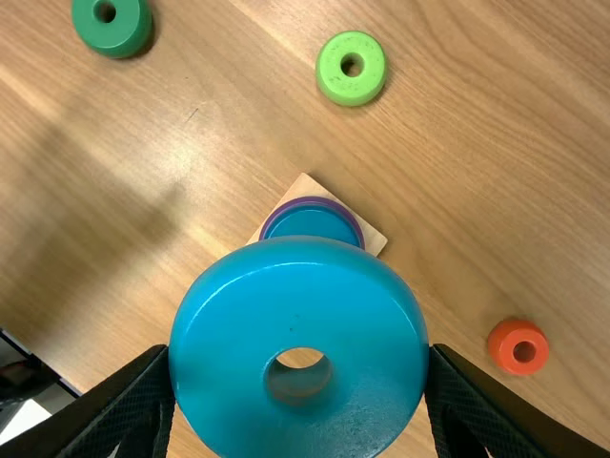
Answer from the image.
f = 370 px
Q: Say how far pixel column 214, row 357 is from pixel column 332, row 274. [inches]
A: About 1.3 in.
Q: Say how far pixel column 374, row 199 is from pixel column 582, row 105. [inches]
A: About 6.9 in.
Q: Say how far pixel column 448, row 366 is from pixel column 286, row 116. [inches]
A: About 9.8 in.
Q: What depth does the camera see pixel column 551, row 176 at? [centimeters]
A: About 28.8 cm.
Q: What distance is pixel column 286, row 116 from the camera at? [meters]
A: About 0.294 m.
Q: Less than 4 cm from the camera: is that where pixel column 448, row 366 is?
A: No.
